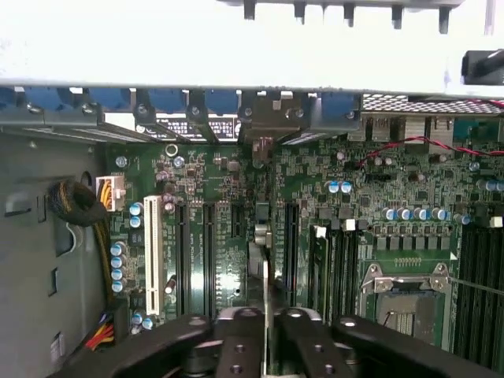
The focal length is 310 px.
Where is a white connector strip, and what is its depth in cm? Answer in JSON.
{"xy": [153, 253], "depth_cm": 22.3}
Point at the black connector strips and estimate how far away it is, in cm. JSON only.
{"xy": [209, 253], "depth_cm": 23.5}
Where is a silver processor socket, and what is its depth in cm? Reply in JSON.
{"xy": [405, 296], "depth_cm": 24.5}
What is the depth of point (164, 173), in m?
0.23
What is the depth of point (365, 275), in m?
0.24
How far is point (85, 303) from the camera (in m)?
0.21
